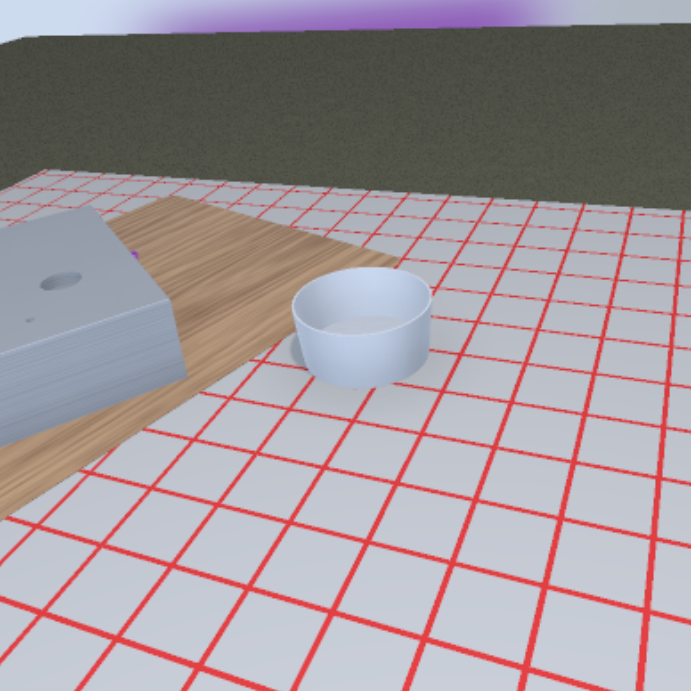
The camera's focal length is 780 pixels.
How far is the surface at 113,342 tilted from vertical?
About 0 deg.
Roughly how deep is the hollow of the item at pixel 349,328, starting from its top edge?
About 3.4 centimetres.
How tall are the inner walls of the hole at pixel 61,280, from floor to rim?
About 0.9 centimetres.
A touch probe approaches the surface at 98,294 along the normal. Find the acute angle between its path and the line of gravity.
About 0 deg.
